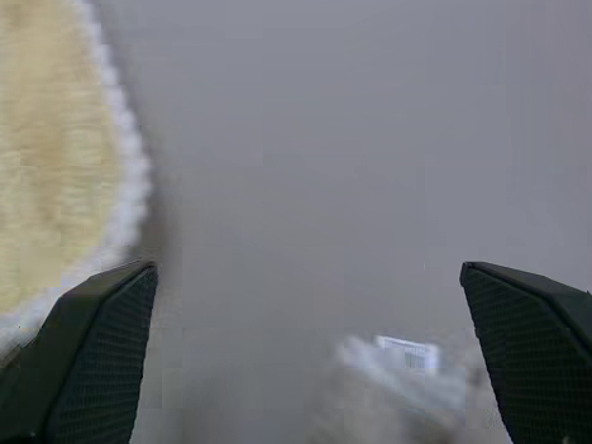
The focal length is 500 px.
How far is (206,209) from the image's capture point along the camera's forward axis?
0.543 feet

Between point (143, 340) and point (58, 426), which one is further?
point (143, 340)

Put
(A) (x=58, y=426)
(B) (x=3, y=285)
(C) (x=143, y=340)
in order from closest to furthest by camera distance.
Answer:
(A) (x=58, y=426), (C) (x=143, y=340), (B) (x=3, y=285)

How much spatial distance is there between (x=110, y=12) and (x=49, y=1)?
19 millimetres

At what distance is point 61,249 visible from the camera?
0.460 ft

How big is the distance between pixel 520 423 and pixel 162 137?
12.9cm

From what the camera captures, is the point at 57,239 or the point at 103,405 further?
the point at 57,239

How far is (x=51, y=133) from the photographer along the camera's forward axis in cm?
14.8

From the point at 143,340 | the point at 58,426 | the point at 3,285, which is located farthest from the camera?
the point at 3,285

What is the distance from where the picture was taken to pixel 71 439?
0.060 m

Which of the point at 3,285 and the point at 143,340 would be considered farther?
the point at 3,285

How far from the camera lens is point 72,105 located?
0.501ft

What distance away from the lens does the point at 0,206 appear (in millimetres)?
136

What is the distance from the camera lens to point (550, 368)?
78 mm

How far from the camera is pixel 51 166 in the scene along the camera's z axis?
0.146 metres

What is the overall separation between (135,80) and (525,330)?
5.40 inches

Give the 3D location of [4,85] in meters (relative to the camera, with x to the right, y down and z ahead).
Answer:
(-0.090, -0.042, 0.147)

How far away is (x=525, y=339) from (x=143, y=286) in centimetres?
6.7

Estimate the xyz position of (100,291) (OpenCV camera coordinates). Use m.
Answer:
(-0.031, 0.011, 0.076)

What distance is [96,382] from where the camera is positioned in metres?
0.068

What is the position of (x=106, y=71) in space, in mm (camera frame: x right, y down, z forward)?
(-62, -49, 159)

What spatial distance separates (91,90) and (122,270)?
89mm

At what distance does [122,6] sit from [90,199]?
0.231ft
